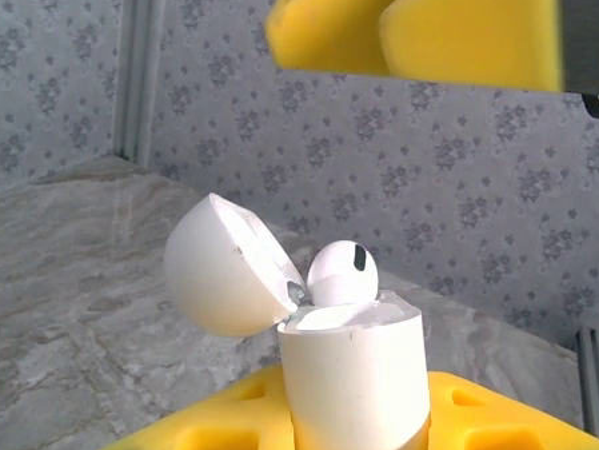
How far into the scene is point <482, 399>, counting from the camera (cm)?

7.6 cm

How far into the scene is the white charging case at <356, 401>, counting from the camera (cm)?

6.8 cm

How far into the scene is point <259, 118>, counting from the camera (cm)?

76.8 cm

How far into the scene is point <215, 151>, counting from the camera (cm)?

82.1 cm

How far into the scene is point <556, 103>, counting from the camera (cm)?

59.8 cm

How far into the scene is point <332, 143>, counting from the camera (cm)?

73.7 cm

